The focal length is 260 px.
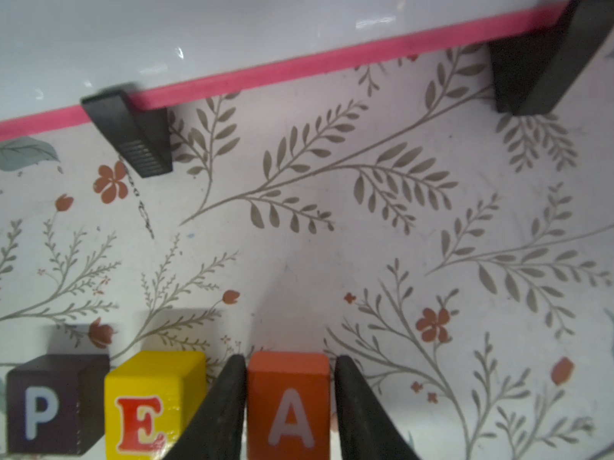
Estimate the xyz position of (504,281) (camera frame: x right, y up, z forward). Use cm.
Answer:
(7.5, -1.8, 10.4)

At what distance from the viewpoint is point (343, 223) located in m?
0.105

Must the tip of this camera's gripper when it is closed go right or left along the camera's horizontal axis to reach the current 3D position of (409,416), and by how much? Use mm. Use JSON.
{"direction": "right", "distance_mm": 45}

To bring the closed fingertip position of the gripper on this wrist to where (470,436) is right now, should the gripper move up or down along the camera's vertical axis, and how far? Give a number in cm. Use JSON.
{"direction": "down", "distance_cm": 2.4}

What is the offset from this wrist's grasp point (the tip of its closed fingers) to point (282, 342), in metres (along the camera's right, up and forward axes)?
(-0.004, 0.007, 0.009)

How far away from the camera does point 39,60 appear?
6.9cm

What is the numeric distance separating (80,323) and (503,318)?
17.2 cm

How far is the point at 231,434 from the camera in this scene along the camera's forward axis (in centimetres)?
7.6

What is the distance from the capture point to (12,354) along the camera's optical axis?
0.105 metres

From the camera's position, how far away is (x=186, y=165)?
10.6cm

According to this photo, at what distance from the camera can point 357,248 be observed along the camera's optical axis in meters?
0.105

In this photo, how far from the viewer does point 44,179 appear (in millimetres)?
106

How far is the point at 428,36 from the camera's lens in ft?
0.269

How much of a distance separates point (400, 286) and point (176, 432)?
9.4 cm

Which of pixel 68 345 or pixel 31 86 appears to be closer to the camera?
pixel 31 86

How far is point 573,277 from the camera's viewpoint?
0.104 meters

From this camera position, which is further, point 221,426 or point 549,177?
point 549,177

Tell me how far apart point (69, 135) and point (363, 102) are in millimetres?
128

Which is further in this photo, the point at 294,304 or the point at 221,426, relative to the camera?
the point at 294,304

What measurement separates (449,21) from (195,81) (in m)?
0.080

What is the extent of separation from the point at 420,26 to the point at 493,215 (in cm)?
6.8

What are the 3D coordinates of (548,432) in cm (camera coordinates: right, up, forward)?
(8.9, -7.0, 10.3)

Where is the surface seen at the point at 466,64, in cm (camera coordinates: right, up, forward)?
(6.2, 6.1, 10.5)

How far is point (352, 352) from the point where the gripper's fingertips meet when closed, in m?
0.025

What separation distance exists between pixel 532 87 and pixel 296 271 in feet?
0.318
